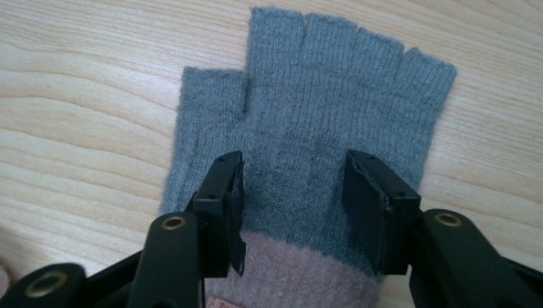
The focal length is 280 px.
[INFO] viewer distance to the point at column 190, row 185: 4.5 in
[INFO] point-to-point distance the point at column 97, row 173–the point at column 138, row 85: 1.8 in
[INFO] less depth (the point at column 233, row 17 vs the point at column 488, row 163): the point at column 488, row 163
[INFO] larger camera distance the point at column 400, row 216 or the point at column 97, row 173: the point at column 97, row 173
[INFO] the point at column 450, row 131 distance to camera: 5.0 in
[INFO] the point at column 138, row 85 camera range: 5.3 in
